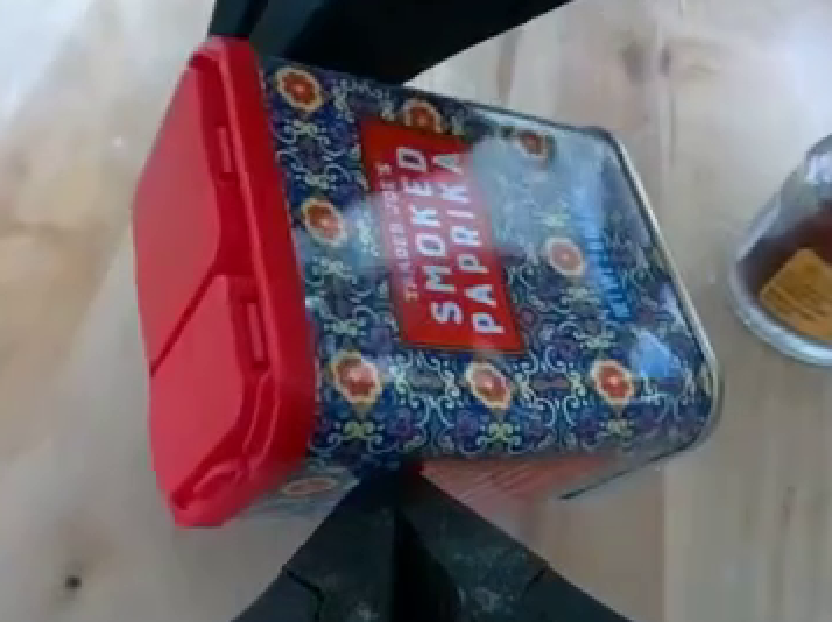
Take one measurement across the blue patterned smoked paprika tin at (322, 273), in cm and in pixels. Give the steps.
Actual span ≈ 9.0 cm
Edge pixels: (137, 287), (663, 249)
Span in pixels = √((663 − 137)² + (287 − 249)²) = 527 px
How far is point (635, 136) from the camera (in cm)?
21.9
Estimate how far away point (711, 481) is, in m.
0.162
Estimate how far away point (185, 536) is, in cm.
14.6
